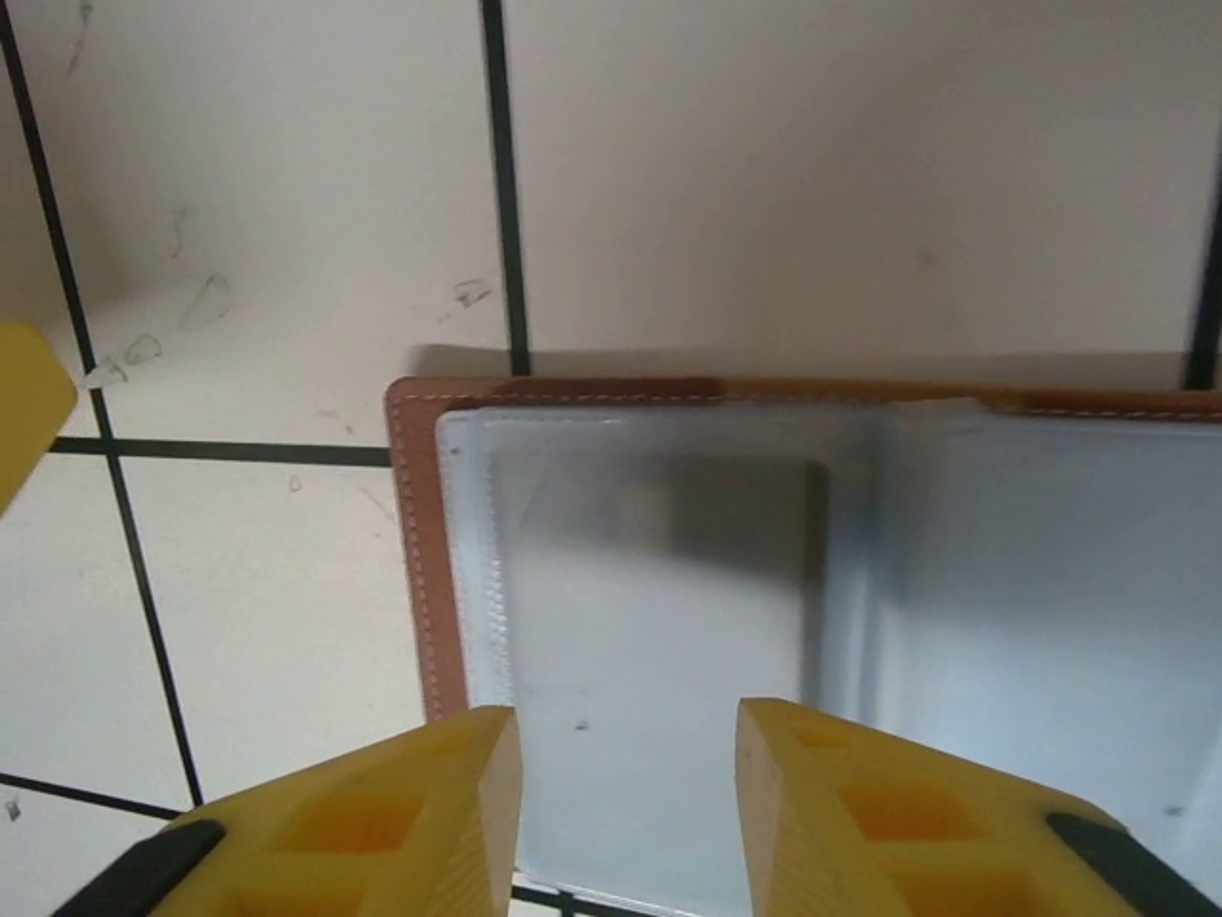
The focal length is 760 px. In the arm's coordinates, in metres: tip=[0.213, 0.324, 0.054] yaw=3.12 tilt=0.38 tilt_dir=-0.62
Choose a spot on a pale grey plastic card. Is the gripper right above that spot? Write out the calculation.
Pale grey plastic card: at (650, 562)
Where the gripper would land: (690, 623)
Gap right in the image ≈ -0.006 m
Gap up in the image ≈ 0.010 m
Image right, in the arm's axes = (cos(yaw), sin(yaw)) = (cos(3.12), sin(3.12)) = (-1.000, 0.022)
Image up, in the arm's axes = (-sin(yaw), cos(yaw)) = (-0.022, -1.000)
Move = gap right × image right + gap up × image up = -0.006 × (-1.000, 0.022) + 0.010 × (-0.022, -1.000) = (0.006, -0.010) m
Goal = tip + move = (0.213, 0.324) + (0.006, -0.010) = (0.219, 0.314) m
Length of the move = √(0.006² + (-0.010)²) = 0.012 m
Lined up (within 0.02 m)? 0.012 < 0.02, so yes
